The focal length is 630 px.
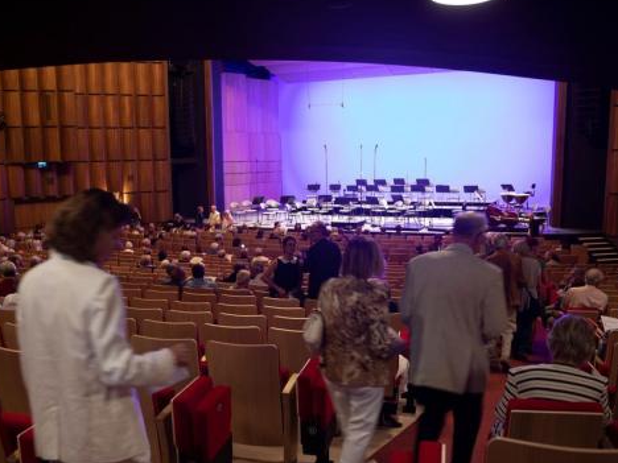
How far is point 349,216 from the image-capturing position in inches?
873

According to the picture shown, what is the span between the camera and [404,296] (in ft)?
10.3

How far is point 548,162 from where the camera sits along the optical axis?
22423 mm

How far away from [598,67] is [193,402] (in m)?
6.84

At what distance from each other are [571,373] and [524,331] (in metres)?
4.14

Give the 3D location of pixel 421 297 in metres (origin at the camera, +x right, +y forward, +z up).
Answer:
(0.54, 3.05, -0.32)

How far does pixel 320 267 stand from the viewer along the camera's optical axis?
609 centimetres

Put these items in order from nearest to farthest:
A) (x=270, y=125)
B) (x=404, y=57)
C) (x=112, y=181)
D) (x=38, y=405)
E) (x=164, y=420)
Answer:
(x=38, y=405) → (x=164, y=420) → (x=404, y=57) → (x=112, y=181) → (x=270, y=125)

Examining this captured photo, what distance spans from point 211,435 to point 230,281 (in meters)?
5.69

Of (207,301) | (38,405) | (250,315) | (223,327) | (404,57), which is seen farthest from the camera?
(404,57)

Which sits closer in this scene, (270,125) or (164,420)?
(164,420)

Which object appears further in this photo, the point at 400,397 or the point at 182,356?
the point at 400,397

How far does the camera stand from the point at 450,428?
4419 mm

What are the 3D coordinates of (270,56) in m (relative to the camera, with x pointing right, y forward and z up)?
(-0.44, 7.08, 1.97)

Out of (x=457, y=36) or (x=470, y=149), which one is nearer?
(x=457, y=36)

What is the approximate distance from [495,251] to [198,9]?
3707mm

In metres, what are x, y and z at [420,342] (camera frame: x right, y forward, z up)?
(0.53, 3.04, -0.53)

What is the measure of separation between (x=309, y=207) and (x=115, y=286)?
21.2 metres

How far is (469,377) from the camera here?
3.00 meters

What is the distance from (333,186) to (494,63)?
16.0 meters

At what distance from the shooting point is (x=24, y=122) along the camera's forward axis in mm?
19496

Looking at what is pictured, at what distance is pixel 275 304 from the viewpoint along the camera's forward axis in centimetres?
612

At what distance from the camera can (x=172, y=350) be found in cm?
191
